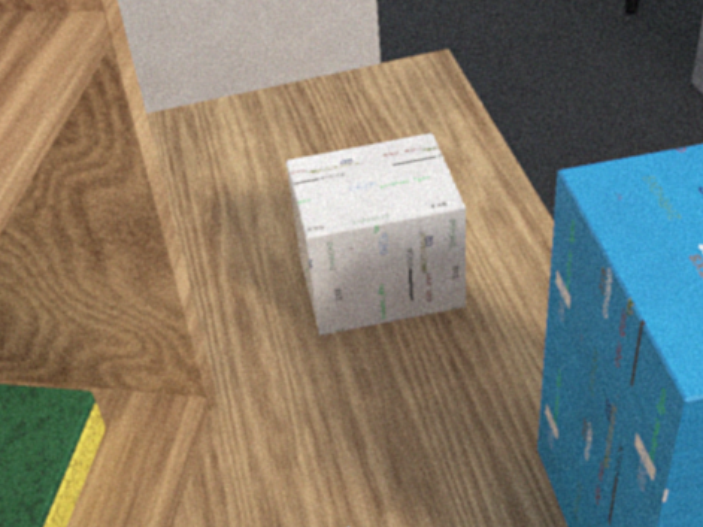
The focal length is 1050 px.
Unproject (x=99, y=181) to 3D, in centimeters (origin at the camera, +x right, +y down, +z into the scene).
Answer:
(-9.5, -3.1, 39.0)

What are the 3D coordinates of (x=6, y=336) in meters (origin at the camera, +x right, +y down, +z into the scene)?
(-0.156, 0.033, 0.464)

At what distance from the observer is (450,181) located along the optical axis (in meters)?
0.49

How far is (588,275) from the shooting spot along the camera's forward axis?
0.34 m

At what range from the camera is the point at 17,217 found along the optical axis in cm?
41.1

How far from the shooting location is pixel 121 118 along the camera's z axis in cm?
36.8

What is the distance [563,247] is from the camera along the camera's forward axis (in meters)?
0.36

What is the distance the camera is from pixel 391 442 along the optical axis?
0.46 metres

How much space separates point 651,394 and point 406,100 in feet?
1.25

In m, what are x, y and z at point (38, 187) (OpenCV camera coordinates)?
(-0.121, -0.029, 0.397)

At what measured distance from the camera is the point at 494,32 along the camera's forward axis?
2.29m

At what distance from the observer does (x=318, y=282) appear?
0.49 metres

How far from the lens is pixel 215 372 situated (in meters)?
0.50
